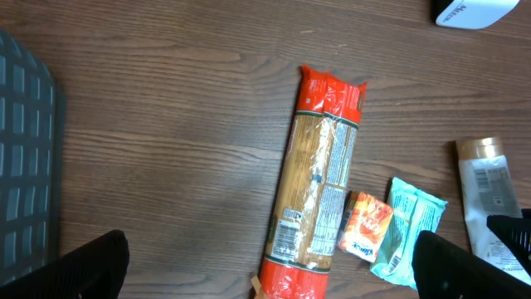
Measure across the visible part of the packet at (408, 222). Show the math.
Physical span ≈ 12.4 cm
Edge pixels: (387, 281), (420, 190)
Span in pixels = √((420 - 387)² + (281 - 190)²) = 97 px
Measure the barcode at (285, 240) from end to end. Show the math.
Physical span ≈ 3.7 cm
Edge pixels: (282, 257), (289, 225)
Span in pixels = √((289 - 282)² + (257 - 225)²) = 33 px
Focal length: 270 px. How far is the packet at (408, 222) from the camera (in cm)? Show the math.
Depth = focal length × physical span / span in pixels = 270 × 12.4 / 97 = 34.5 cm
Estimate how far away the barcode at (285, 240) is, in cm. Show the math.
Depth = focal length × physical span / span in pixels = 270 × 3.7 / 33 = 30.3 cm
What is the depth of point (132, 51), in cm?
34.2
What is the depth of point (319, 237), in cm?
31.7
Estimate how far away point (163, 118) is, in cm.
34.0
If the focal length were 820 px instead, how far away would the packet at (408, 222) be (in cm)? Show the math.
Depth = focal length × physical span / span in pixels = 820 × 12.4 / 97 = 104.8 cm
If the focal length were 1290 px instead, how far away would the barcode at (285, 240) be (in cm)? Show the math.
Depth = focal length × physical span / span in pixels = 1290 × 3.7 / 33 = 144.6 cm
